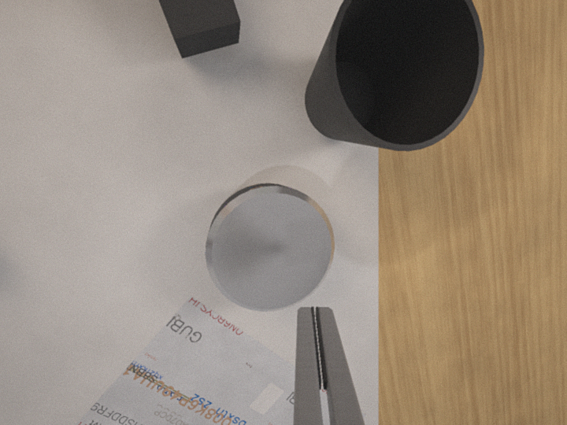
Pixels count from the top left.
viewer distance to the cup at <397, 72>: 16.6 cm
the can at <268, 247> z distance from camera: 16.0 cm
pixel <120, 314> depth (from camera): 18.3 cm
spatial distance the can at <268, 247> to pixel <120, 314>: 12.1 cm
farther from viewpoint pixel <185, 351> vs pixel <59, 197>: pixel <185, 351>
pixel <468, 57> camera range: 12.7 cm
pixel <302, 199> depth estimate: 15.9 cm
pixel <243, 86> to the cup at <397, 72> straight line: 10.1 cm
